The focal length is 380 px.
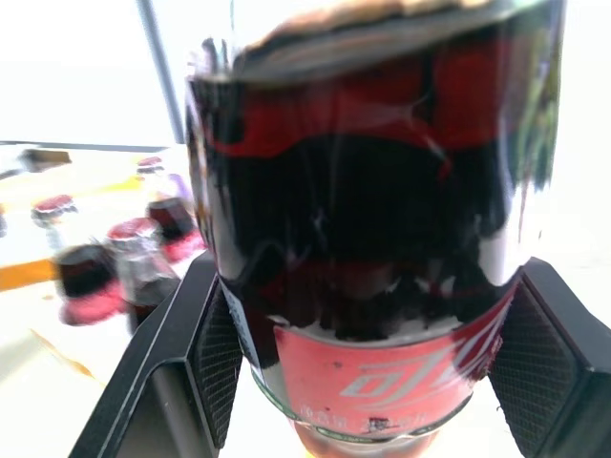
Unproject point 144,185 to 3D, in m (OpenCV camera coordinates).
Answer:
(-0.134, -0.036, 0.318)

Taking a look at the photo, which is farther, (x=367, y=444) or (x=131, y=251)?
(x=131, y=251)

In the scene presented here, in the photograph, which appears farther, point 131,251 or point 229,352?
point 131,251

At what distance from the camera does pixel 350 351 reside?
2.20 inches

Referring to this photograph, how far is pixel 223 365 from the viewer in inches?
2.63

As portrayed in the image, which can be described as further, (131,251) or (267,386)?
(131,251)

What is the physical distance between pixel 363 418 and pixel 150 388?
0.04 m

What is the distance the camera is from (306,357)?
0.06 m

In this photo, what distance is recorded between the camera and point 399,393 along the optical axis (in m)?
0.06

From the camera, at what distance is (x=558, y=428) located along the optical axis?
59mm

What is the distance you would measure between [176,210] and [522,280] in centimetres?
31.2

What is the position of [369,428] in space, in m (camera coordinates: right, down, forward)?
(0.012, 0.035, 0.066)

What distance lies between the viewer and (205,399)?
0.201 ft

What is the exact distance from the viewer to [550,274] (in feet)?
0.22

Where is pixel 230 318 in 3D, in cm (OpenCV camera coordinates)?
(-1.3, 1.6, 6.9)

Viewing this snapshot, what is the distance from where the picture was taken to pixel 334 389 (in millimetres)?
60

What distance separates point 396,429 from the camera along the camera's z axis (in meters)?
0.07

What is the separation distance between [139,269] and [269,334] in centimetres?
19.1

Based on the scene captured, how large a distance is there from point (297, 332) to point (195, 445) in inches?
1.07

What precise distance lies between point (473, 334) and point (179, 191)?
329mm
